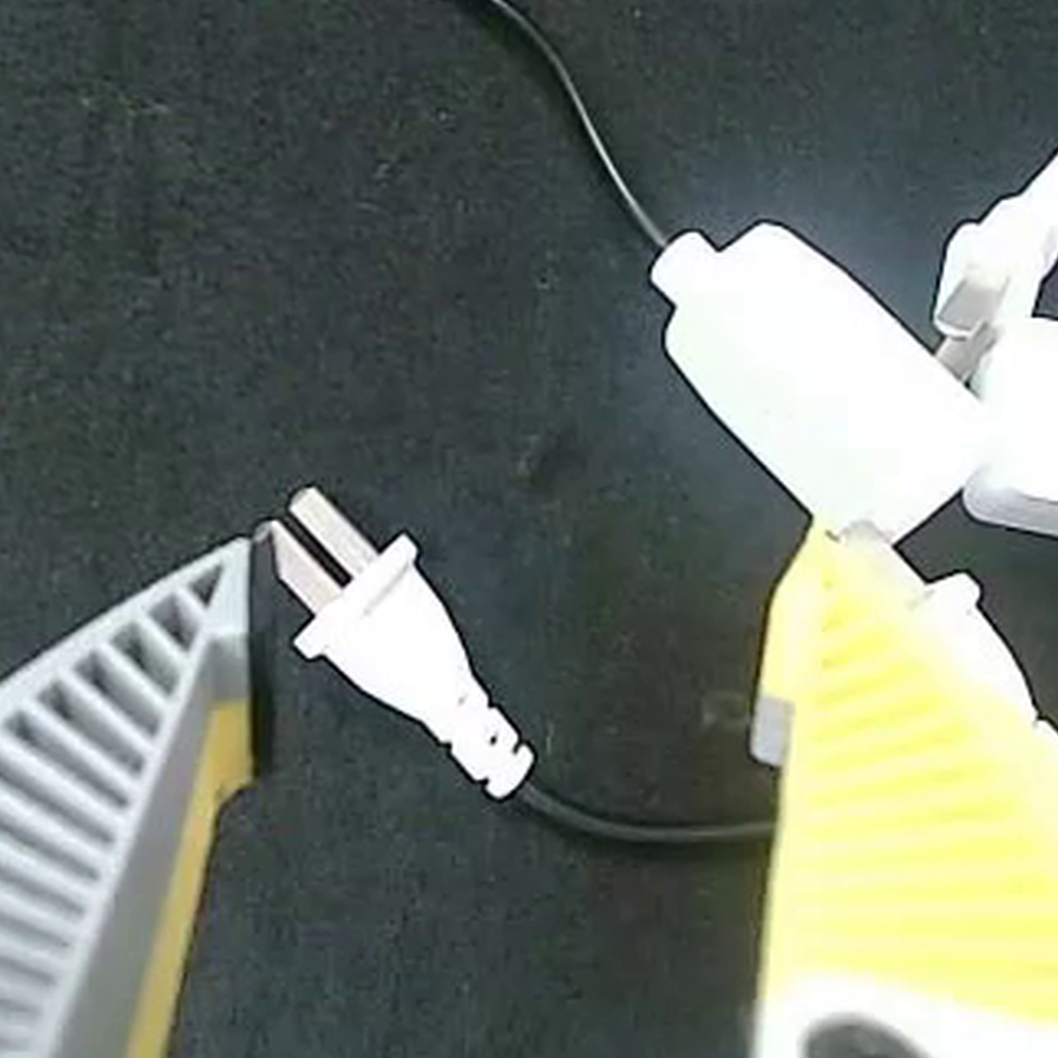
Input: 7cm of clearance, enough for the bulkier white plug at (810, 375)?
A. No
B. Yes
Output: B.
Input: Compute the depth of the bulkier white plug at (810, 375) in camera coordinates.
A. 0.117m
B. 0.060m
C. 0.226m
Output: C.
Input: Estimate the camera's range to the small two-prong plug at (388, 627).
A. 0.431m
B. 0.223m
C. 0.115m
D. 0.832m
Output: B.
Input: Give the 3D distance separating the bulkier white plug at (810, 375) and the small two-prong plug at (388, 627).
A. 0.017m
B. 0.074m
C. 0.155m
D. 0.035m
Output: B.
